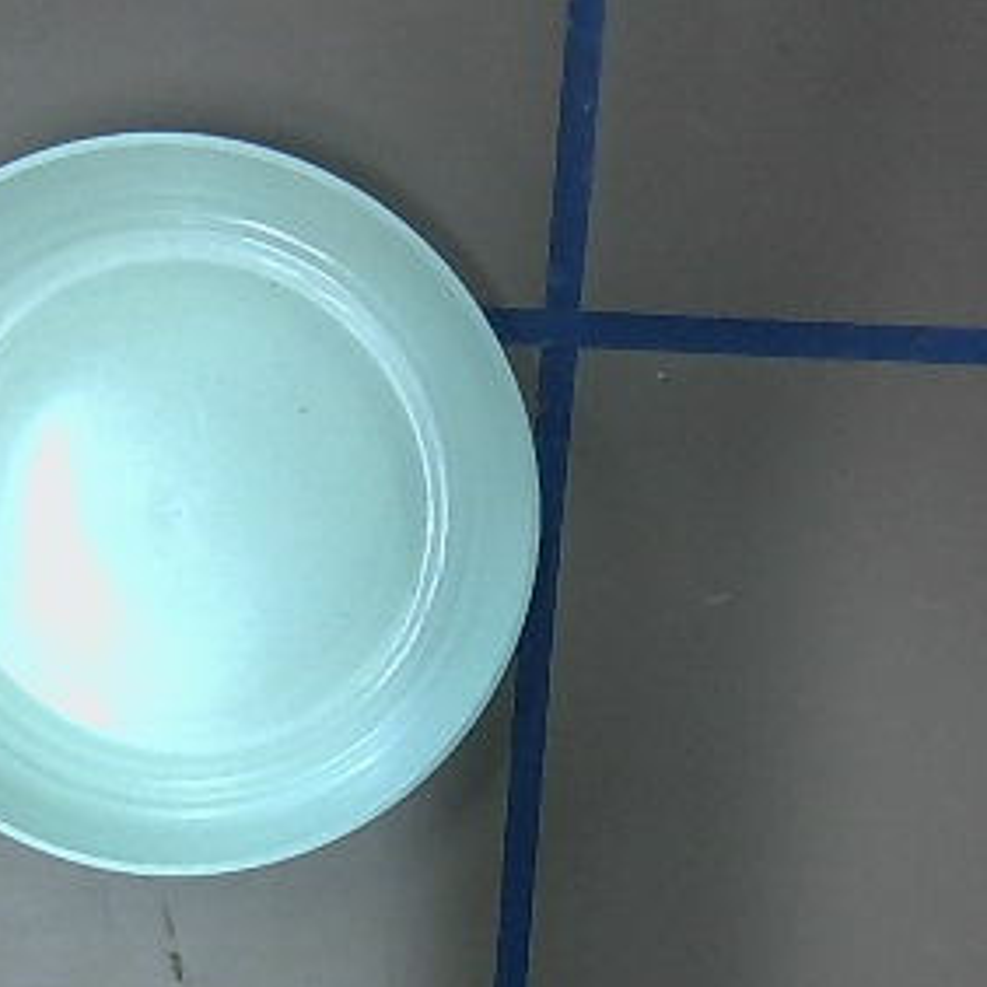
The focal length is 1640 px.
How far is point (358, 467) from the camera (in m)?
0.45
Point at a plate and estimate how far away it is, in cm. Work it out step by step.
Position in the image: (166, 505)
Endpoints: (168, 134), (168, 873)
Size in the image = 873 − 134 = 739 px
Real size ≈ 19.6 cm
Depth = focal length × real size / size in the image = 1640 × 19.6 / 739 = 43.5 cm
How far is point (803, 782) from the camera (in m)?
0.48
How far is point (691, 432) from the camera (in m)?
0.46
